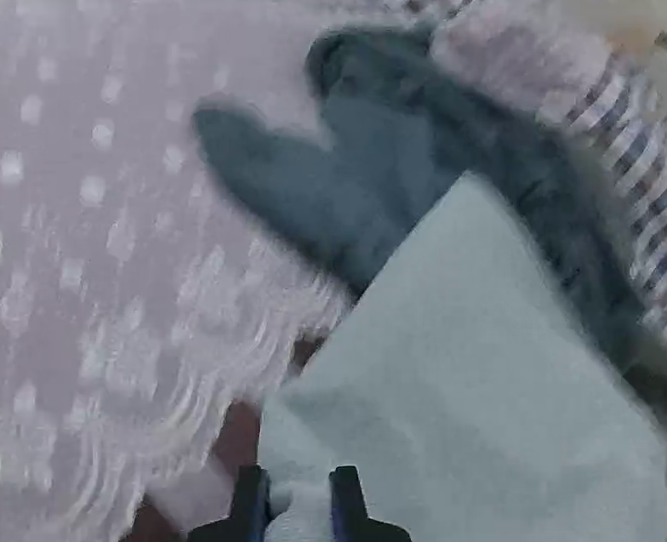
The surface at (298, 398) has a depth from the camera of 0.17 metres.
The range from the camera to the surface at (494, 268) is 0.24 metres.
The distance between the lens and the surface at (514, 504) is 0.19 metres.
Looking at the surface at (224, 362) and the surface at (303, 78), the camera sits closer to the surface at (224, 362).
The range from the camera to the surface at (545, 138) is 0.38 metres.
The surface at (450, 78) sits 0.37 metres from the camera.
